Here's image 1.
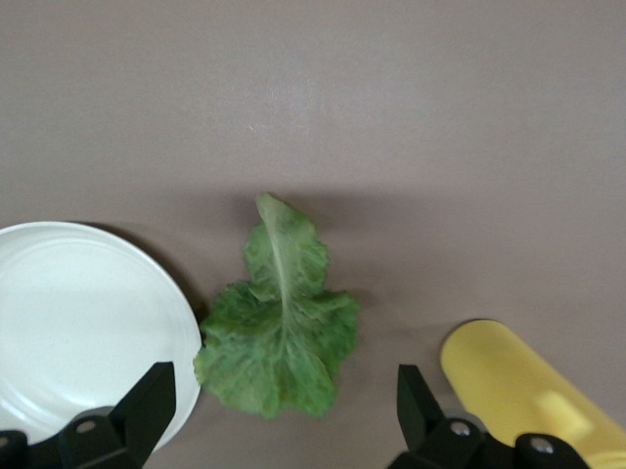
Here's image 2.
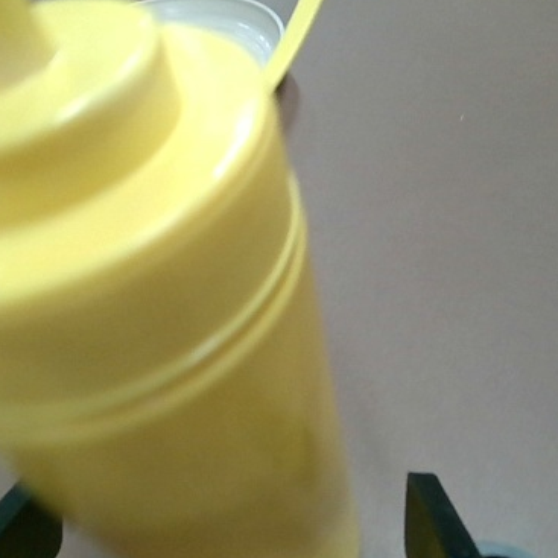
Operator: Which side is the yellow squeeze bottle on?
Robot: left
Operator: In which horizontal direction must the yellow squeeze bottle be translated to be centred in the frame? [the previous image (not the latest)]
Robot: left
